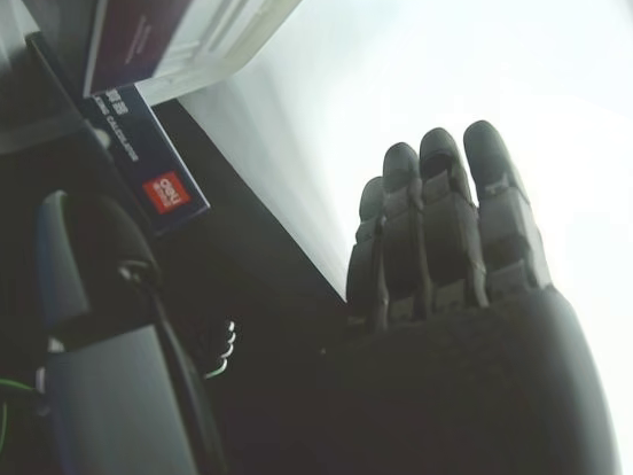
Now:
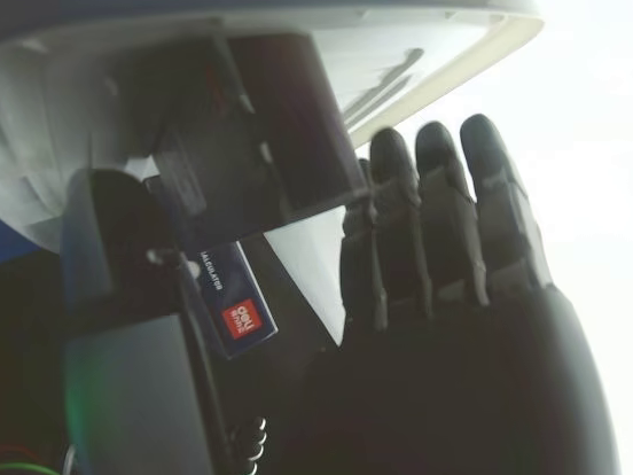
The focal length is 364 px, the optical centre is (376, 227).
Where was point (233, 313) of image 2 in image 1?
[155, 187]
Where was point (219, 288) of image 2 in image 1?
[135, 159]
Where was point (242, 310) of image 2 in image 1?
[165, 183]
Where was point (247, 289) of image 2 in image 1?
[171, 162]
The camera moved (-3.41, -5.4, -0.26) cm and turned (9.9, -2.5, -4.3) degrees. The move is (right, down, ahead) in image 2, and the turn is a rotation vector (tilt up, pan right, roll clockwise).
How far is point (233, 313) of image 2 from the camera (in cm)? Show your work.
Same point in image 1: (155, 187)
Lens distortion: small
Without the rotation = (155, 187) rotated by (-9.9, 2.5, 4.3) degrees = (179, 235)
Parallax in y = 235 − 313 = -78 px
Pixels from centre = 235 − 227 = 8 px
Depth = (focal length × move down − pixels from centre × move ahead) / parallax = (364 × (-5.4) − 8 × (-0.26)) / (-78) = (-1965.6 − (-2.08)) / (-78) = -1963.52 / (-78) = 25.2 cm
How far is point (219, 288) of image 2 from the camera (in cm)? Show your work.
Same point in image 1: (135, 159)
Lens distortion: too large to triangulate
Depth ≈ 24.1 cm
